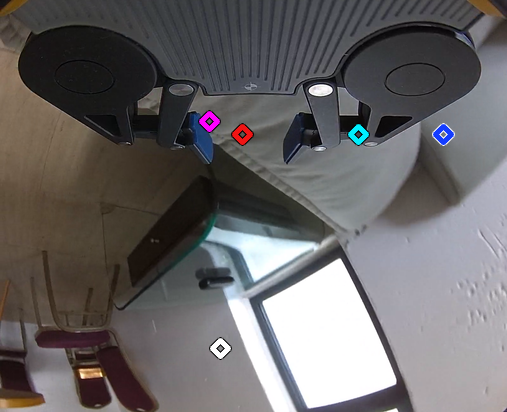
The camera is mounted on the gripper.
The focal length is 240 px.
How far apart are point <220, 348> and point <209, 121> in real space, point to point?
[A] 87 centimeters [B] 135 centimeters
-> [A] 87 centimeters
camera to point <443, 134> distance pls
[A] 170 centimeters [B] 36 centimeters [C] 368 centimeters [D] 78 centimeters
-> [B] 36 centimeters
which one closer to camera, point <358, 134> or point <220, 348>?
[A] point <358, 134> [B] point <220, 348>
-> [A] point <358, 134>
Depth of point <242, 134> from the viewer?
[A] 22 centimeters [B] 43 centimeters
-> [A] 22 centimeters
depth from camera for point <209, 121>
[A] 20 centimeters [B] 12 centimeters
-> [A] 20 centimeters
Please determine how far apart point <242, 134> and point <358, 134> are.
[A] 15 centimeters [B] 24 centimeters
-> [A] 15 centimeters
